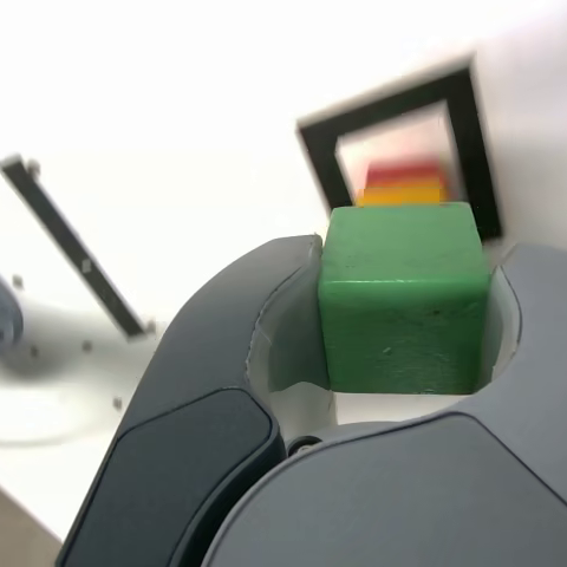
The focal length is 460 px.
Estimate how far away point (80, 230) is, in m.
0.31
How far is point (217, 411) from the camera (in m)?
0.07
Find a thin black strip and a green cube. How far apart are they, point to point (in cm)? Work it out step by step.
Thin black strip: pixel (23, 182), depth: about 29.6 cm
Green cube: pixel (403, 286), depth: about 10.4 cm
Difference across the image: about 22.2 cm
Depth difference = 29.6 - 10.4 = 19.2 cm
Total distance = sqrt(difference across the image^2 + depth difference^2) = sqrt(22.2^2 + 19.2^2) = 29.4 cm
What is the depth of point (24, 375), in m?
0.40
